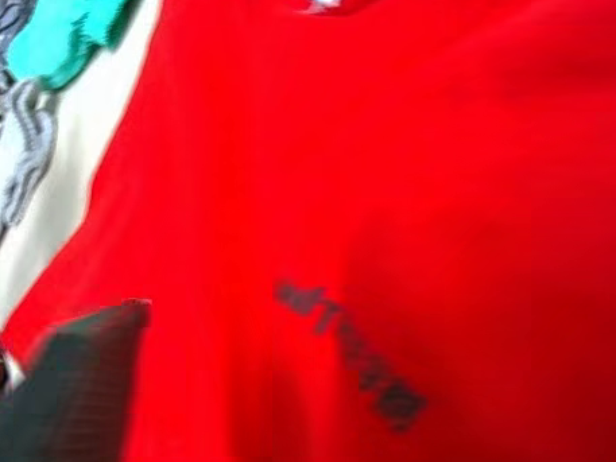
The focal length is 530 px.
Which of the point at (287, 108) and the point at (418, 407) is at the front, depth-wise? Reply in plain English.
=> The point at (418, 407) is the nearer one.
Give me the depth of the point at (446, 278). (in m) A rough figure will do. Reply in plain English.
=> It's about 0.12 metres away.
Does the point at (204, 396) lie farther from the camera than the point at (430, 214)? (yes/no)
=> yes
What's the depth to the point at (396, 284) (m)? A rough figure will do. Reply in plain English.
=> I'd say 0.13 metres.
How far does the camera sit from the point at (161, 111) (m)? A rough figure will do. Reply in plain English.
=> Its depth is about 0.26 metres.
